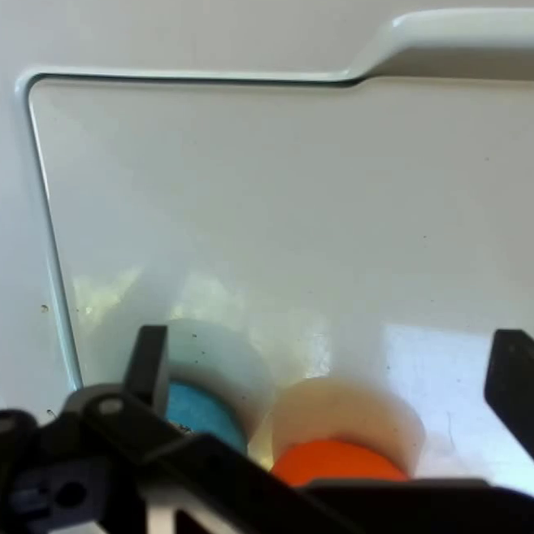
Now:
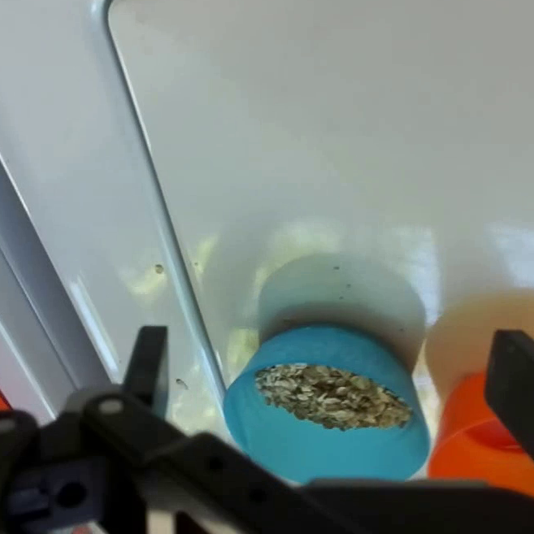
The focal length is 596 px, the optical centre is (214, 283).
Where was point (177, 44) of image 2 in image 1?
[83, 130]
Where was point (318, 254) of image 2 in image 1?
[181, 321]
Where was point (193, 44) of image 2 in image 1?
[97, 133]
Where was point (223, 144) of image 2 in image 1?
[112, 216]
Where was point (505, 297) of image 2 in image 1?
[327, 383]
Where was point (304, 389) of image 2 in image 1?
hidden
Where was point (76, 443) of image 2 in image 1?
on the gripper
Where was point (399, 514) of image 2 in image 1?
on the gripper
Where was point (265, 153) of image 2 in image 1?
[146, 230]
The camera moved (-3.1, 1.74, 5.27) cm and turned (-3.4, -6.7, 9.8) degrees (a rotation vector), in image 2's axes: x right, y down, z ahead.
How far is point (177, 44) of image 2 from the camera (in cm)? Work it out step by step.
Same point in image 1: (83, 130)
Lens distortion: small
With the camera's turn undone = (83, 130) rotated by (3.4, 6.7, -9.8) degrees = (126, 114)
Disparity in y = 114 - 44 = 70 px
Pixels from centre = 114 - 283 = -169 px
Depth = (focal length · move down - pixels from centre · move ahead) / disparity = (596 · 1.74 - (-169) · 5.27) / 70 = (1037.04 - (-890.63)) / 70 = 1927.67 / 70 = 27.5 cm
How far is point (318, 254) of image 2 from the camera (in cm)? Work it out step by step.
Same point in image 1: (181, 321)
Lens distortion: small
With the camera's turn undone = (181, 321) rotated by (3.4, 6.7, -9.8) degrees = (254, 285)
Disparity in x = 254 - 318 = -64 px
Pixels from centre = 254 - 214 = 40 px
Depth = (focal length · move right - pixels from centre · move ahead) / disparity = (596 · (-3.1) - 40 · 5.27) / (-64) = (-1847.6 - 210.8) / (-64) = -2058.4 / (-64) = 32.2 cm
